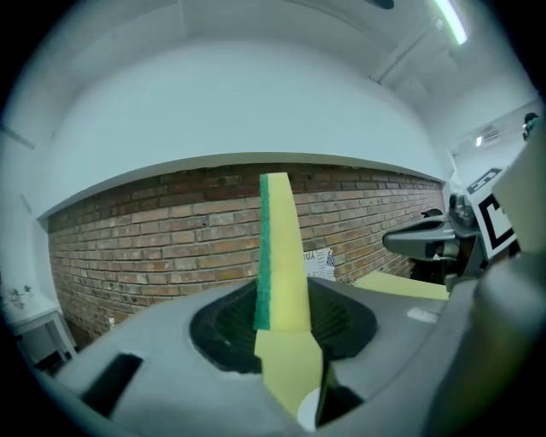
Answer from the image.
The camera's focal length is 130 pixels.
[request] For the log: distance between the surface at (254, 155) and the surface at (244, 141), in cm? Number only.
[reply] 6.9
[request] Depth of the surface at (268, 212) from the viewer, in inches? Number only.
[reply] 4.5
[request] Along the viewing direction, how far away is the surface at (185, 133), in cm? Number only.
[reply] 39.8
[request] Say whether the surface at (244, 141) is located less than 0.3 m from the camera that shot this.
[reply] no
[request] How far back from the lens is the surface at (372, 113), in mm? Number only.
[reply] 707
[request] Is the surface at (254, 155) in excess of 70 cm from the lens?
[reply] no
